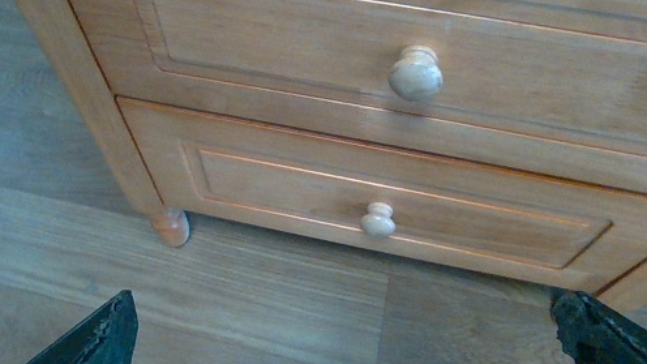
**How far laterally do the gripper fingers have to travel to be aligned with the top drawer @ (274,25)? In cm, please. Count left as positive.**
2.1

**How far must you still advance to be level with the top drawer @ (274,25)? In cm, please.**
18.3

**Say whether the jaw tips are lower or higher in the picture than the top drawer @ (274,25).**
lower

